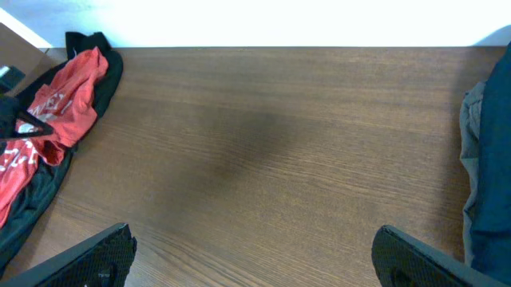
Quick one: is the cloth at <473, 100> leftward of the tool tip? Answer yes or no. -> no
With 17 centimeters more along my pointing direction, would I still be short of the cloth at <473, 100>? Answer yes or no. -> yes
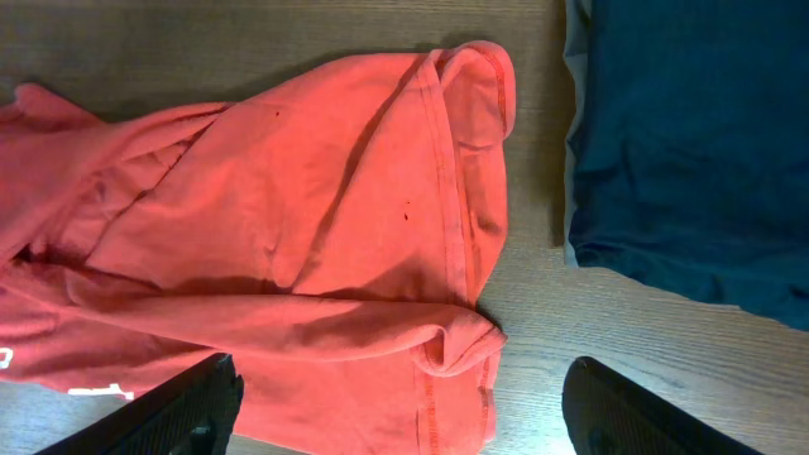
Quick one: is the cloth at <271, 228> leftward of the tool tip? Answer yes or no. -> yes
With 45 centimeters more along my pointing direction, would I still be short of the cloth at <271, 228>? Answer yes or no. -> no
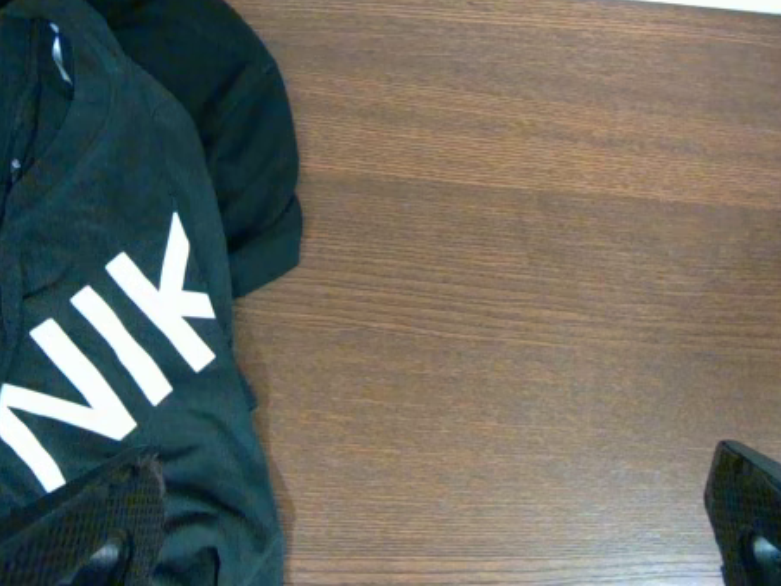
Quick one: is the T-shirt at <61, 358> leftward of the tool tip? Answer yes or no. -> yes
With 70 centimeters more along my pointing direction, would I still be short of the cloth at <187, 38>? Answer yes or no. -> no
